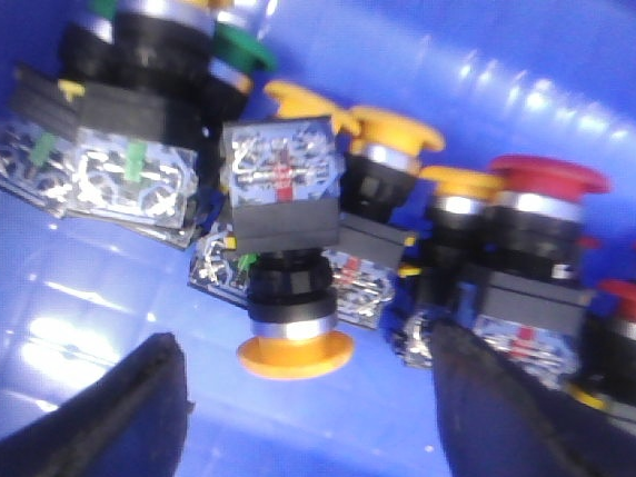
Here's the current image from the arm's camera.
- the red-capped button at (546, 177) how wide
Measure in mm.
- 11 mm
